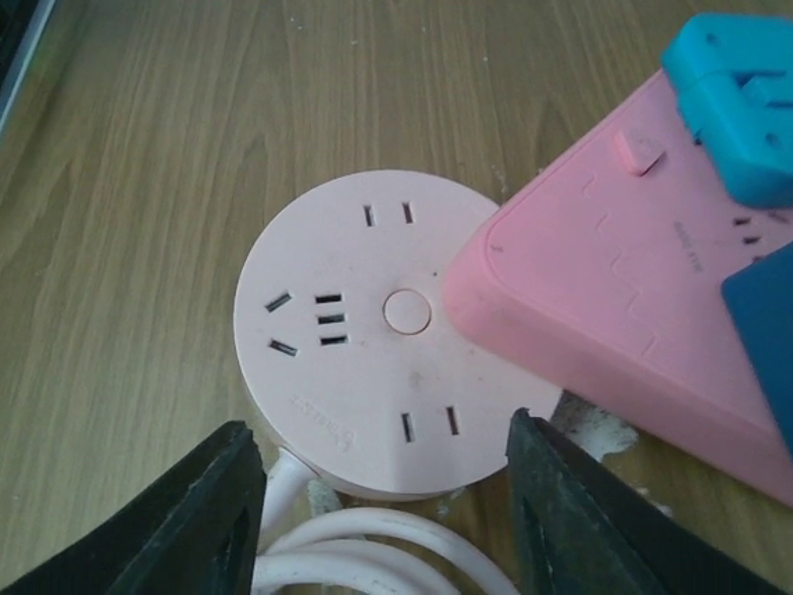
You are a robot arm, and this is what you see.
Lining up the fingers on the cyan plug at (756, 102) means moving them 11.1 centimetres to the right and 4.4 centimetres up.
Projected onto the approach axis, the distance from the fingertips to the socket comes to 4.4 centimetres.
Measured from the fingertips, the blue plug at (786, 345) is 9.9 centimetres away.
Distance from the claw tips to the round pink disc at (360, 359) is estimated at 5.7 centimetres.
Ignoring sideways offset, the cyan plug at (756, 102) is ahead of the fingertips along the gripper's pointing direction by 9.5 centimetres.
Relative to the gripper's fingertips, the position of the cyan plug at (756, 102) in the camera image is higher.
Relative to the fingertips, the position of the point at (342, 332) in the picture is higher.
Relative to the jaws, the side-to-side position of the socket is 5.9 centimetres to the right.
